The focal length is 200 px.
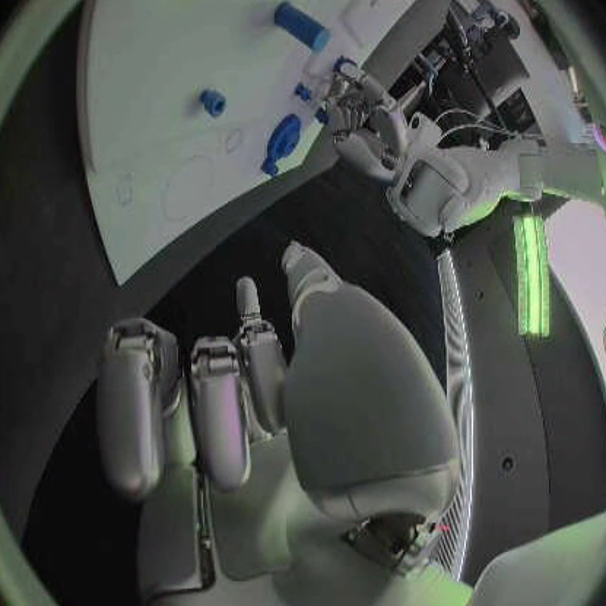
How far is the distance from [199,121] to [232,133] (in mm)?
64

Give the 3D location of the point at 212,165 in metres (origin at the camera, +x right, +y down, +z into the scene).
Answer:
(-0.093, -0.115, 0.175)

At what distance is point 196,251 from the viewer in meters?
0.286

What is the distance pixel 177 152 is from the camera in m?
0.124

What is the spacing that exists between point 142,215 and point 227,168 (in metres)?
0.107

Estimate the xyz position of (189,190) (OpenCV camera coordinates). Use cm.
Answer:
(-11.5, -9.3, 16.9)

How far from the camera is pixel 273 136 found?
226 mm

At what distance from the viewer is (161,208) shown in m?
0.148

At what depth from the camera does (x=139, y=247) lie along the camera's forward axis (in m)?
0.150

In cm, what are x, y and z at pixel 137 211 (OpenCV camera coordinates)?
(-13.6, -6.3, 12.3)

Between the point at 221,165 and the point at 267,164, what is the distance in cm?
9.6

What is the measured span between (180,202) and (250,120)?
0.325 feet

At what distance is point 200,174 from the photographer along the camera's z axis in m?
0.168

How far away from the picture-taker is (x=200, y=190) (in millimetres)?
186

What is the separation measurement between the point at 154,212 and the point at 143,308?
0.141 metres

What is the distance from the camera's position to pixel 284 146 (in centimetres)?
24.7

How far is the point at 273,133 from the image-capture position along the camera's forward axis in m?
0.224
